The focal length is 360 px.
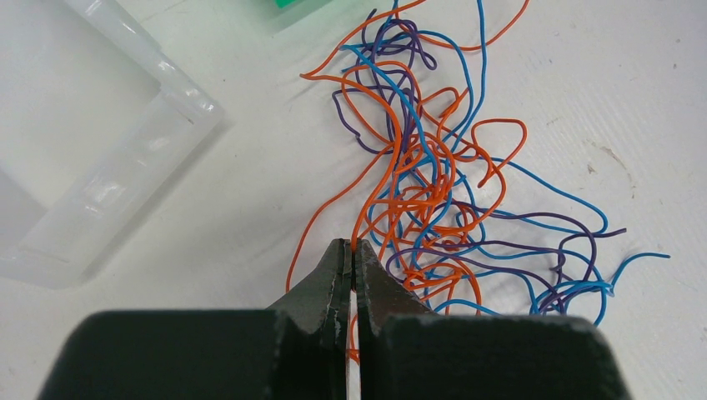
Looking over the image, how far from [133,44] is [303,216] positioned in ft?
0.378

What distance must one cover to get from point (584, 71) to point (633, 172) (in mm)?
68

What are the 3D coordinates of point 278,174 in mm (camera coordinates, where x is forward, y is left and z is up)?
(216, 44, 20)

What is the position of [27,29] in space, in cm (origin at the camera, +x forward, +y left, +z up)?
(22.2, 20.0, 11.2)

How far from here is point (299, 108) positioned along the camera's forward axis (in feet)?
0.716

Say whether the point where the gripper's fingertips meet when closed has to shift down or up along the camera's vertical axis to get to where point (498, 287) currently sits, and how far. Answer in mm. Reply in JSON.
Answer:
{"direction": "down", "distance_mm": 26}

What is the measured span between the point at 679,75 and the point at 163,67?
0.964ft

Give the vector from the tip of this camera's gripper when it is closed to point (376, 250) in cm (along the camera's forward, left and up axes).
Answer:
(6.1, -1.5, -0.5)

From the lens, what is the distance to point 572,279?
0.211 metres

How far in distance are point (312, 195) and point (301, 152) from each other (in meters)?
0.026

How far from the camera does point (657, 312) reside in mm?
210

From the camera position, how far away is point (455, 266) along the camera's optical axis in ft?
0.683

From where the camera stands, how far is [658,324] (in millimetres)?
209

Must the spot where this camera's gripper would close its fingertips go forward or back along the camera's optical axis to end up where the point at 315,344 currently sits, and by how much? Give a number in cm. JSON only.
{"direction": "back", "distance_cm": 10.1}

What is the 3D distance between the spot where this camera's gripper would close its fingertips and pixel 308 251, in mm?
68

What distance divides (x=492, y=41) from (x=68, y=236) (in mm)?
254

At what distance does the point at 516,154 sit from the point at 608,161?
0.186 feet

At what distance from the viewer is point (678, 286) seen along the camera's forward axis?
21.1 centimetres

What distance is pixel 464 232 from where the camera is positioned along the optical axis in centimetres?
20.7

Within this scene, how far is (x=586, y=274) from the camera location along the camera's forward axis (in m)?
0.211

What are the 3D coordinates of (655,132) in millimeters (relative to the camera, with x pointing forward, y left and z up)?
(217, -185, 47)

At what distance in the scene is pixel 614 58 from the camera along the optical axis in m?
0.220
